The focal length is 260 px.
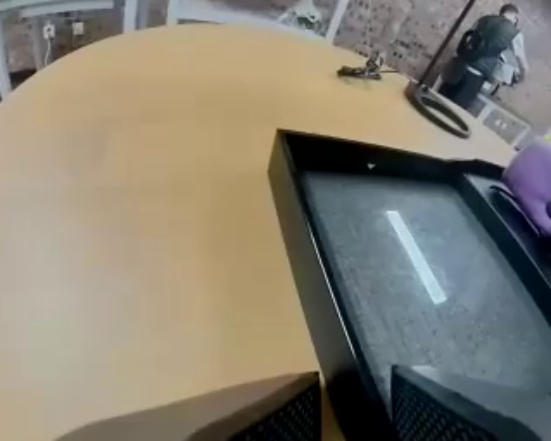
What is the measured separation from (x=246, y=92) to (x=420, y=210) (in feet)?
0.772

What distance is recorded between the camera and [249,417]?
6.9cm

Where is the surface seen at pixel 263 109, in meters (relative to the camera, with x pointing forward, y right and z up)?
(0.275, -0.016, 0.117)

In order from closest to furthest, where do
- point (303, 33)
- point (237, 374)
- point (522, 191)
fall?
point (237, 374) → point (522, 191) → point (303, 33)

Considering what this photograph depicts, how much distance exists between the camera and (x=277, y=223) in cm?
17.0

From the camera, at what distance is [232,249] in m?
0.152

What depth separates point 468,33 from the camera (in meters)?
1.718

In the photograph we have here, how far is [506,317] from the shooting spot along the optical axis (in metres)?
0.131

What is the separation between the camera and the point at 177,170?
0.190 m

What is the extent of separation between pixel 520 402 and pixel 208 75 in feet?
1.298

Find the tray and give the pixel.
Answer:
(448, 287)

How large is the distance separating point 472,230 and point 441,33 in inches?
116.34

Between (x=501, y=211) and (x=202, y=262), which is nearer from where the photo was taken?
(x=202, y=262)

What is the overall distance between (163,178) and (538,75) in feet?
15.372

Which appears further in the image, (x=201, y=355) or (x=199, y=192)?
(x=199, y=192)

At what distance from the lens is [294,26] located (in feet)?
4.802

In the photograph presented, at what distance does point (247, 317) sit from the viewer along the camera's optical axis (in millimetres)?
127

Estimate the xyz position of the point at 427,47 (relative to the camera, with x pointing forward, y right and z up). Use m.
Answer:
(2.068, 1.393, 1.803)
